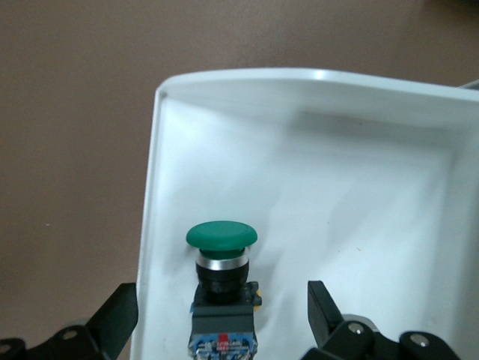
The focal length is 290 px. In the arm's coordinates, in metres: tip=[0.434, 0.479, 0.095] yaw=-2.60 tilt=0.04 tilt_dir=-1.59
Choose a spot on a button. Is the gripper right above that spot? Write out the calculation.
Button: at (222, 288)
Going straight down, the gripper lands at: (222, 277)
Error right in the image ≈ 0.000 m
Error up in the image ≈ -0.007 m
Image right, in the arm's axes = (cos(yaw), sin(yaw)) = (cos(-2.60), sin(-2.60)) = (-0.857, -0.516)
Image up, in the arm's axes = (-sin(yaw), cos(yaw)) = (0.516, -0.857)
Move = error right × image right + error up × image up = 0.000 × (-0.857, -0.516) + (-0.007) × (0.516, -0.857) = (-0.004, 0.006) m
New position = tip + move = (0.434, 0.479) + (-0.004, 0.006) = (0.430, 0.485) m
Distance to move = √((-0.004)² + 0.006²) = 0.007 m
Lined up (within 0.02 m)? 0.007 < 0.02, so yes
